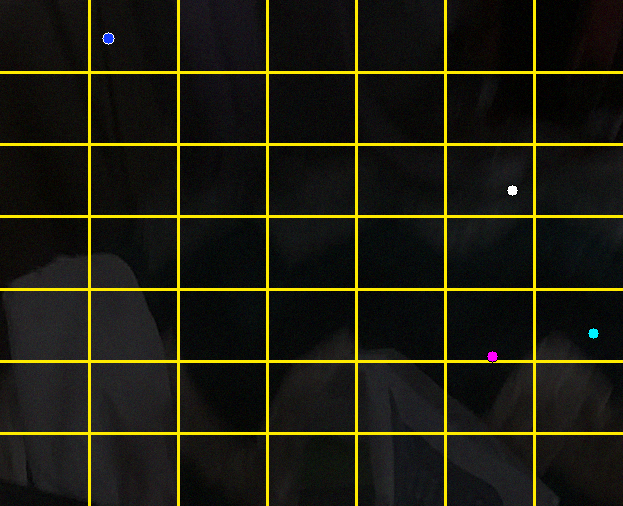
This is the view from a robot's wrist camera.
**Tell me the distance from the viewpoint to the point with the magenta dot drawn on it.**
I'd estimate 45.0cm.

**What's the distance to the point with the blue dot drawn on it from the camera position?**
It's 85.3cm away.

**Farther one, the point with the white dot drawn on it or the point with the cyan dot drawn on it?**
The point with the white dot drawn on it is further.

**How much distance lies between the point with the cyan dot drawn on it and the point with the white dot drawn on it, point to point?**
approx 21.5cm

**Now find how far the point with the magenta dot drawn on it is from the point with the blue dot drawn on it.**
It's about 65.0cm.

